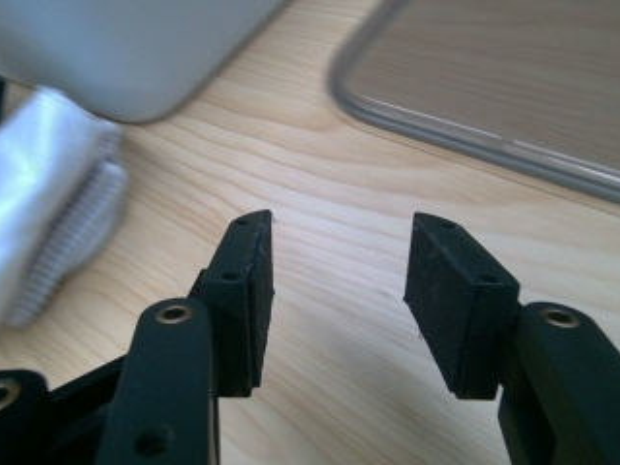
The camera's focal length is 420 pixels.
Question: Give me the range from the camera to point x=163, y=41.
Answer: 19.6 cm

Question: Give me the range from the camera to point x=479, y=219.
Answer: 15.7 cm

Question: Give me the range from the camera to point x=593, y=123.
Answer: 17.0 cm

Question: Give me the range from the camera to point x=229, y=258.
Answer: 8.1 cm

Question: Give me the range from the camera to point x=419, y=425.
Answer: 12.5 cm

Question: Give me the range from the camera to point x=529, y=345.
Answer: 6.6 cm

